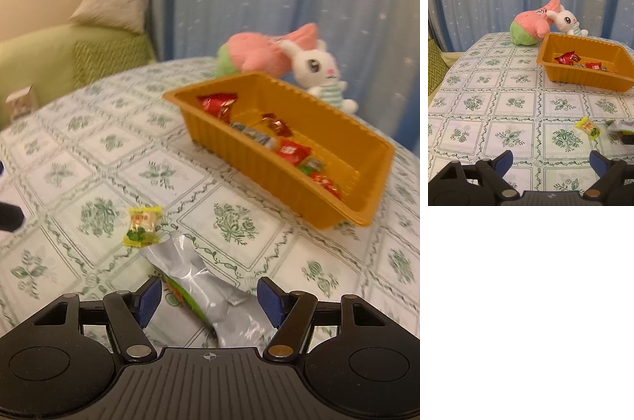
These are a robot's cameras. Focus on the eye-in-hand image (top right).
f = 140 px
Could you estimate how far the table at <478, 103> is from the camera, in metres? 0.282 m
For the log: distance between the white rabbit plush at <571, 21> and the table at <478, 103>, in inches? 17.2 in
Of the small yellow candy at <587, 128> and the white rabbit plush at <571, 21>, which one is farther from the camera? The white rabbit plush
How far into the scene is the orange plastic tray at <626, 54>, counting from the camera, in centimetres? 37.4 cm
